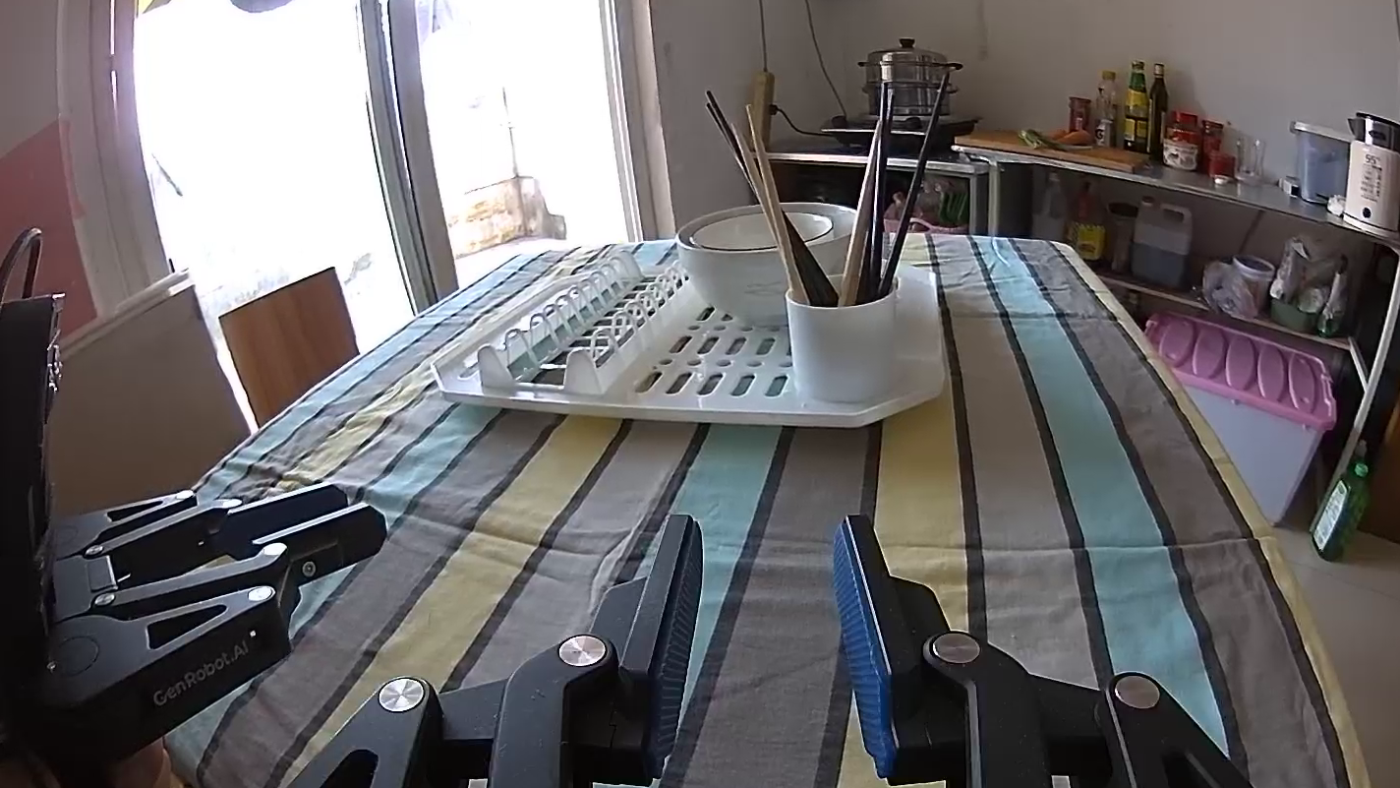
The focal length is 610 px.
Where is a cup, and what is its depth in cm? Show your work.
Pixel: (841, 350)
Endpoints: (792, 352), (894, 344)
Span in pixels = sqrt((894 - 792)^2 + (352 - 344)^2) = 102 px
Real span ≈ 6.2 cm
Depth = focal length * real span / span in pixels = 610 * 6.2 / 102 = 37.1 cm
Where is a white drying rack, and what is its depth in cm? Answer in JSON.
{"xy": [726, 368], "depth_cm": 42.5}
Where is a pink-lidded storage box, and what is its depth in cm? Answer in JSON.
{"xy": [1266, 399], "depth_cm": 95.4}
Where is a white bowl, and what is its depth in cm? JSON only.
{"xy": [730, 262], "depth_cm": 43.1}
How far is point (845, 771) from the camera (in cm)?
17.2
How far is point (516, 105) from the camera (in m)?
2.867
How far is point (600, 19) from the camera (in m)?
1.385
